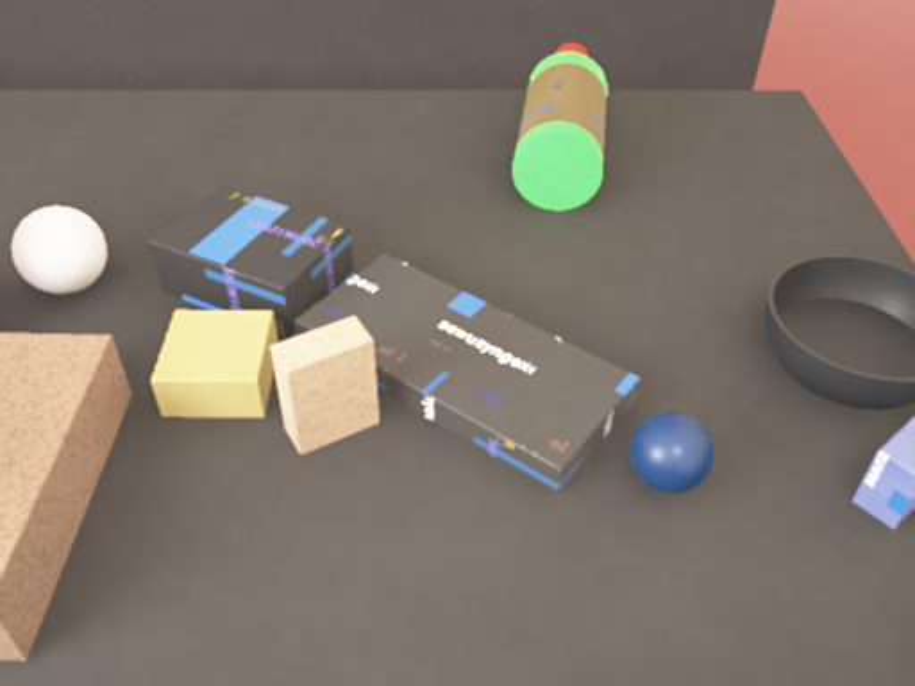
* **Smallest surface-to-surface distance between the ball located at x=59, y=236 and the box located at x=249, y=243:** 3.5 cm
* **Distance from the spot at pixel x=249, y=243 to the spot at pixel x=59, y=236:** 11.7 cm
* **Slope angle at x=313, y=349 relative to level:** 1 degree
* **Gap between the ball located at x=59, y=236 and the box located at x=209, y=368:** 8.0 cm
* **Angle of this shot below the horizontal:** 43 degrees
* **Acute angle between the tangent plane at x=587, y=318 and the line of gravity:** 90 degrees
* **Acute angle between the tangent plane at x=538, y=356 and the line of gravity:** 90 degrees
